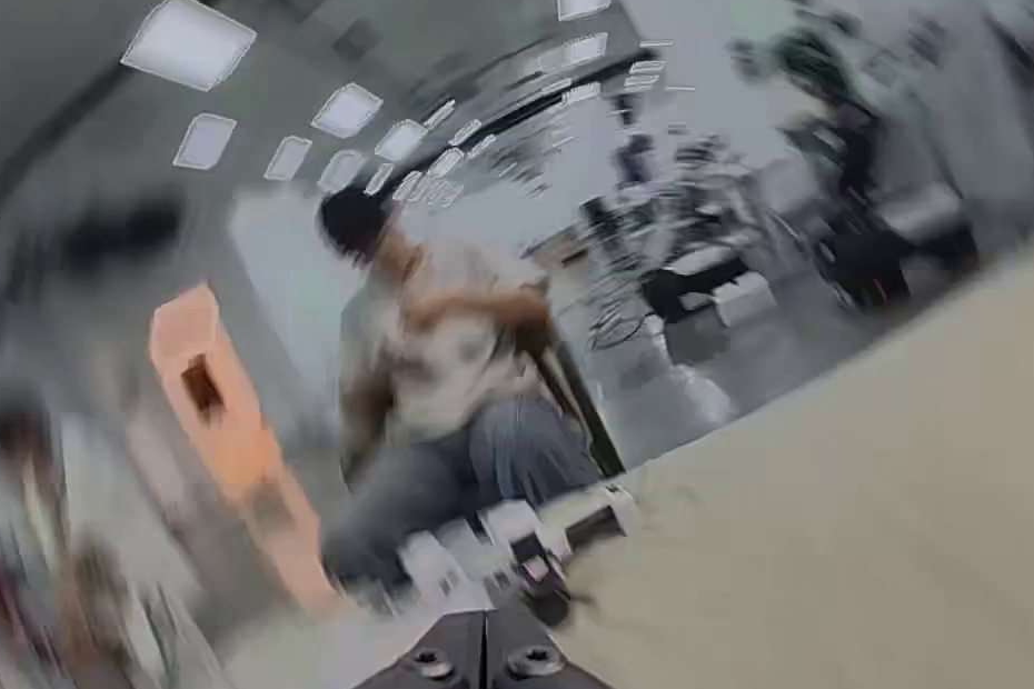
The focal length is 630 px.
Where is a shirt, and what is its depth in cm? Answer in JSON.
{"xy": [448, 368], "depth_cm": 153.7}
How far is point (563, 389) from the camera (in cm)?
146.1
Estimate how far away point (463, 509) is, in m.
1.353
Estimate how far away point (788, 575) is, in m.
0.537
